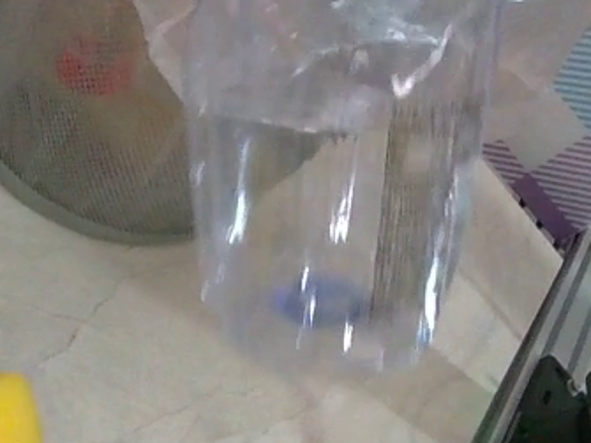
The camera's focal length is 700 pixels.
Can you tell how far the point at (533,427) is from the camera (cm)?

52.3 cm

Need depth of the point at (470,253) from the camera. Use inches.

24.4 in

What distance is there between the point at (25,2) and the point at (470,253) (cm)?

43.0 cm

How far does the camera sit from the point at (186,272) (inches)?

17.7 in

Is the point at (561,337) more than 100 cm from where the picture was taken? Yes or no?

no

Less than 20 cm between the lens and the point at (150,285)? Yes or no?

no

